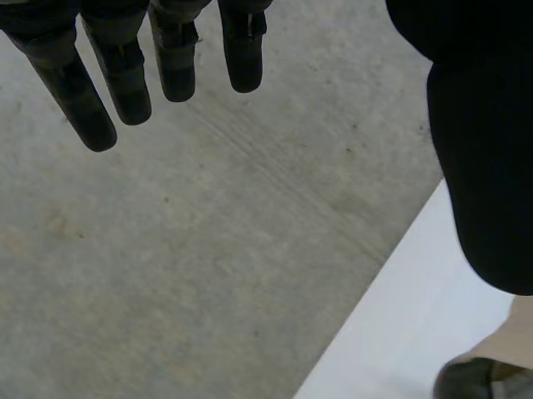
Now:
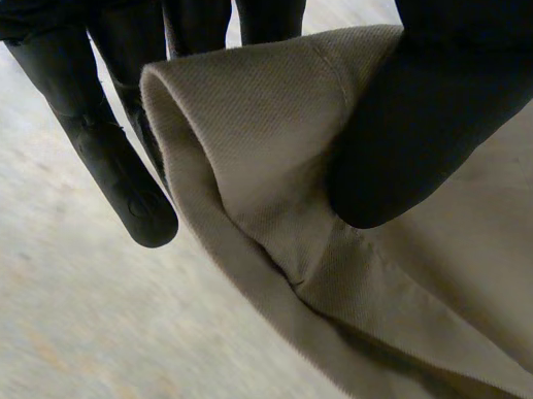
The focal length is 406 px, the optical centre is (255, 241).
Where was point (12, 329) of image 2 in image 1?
out of view
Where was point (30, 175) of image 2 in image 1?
out of view
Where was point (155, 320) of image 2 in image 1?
[29, 141]
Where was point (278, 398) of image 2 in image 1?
[204, 224]
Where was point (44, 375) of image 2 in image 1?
out of view
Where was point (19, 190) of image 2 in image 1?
out of view
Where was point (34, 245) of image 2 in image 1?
out of view
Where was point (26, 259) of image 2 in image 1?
out of view
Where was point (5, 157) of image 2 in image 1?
out of view
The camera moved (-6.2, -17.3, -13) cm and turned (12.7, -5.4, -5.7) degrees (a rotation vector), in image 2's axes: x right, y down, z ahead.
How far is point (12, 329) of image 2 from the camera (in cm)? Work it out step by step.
In image 1: out of view, so can't triangulate
Depth by eye ≈ 67.2 cm
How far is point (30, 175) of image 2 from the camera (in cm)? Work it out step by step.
In image 1: out of view, so can't triangulate
Depth by eye ≈ 73.8 cm
